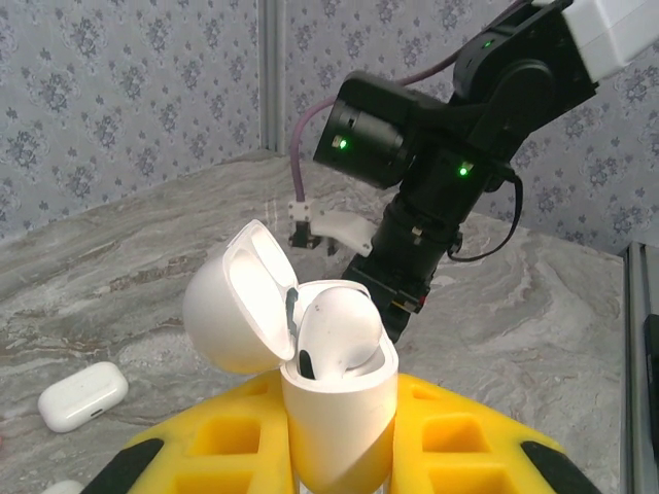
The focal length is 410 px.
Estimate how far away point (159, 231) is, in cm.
56.6
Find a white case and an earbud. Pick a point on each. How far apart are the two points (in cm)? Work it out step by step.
White case: pixel (88, 393), depth ≈ 31.4 cm
Earbud: pixel (340, 334), depth ≈ 6.9 cm
Difference across the image ≈ 21.9 cm
Depth difference = 31.4 - 6.9 = 24.5 cm
Straight-line distance = √(difference across the image² + depth difference²) = √(21.9² + 24.5²) = 32.9 cm
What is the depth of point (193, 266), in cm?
50.2
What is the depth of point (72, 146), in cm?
58.1
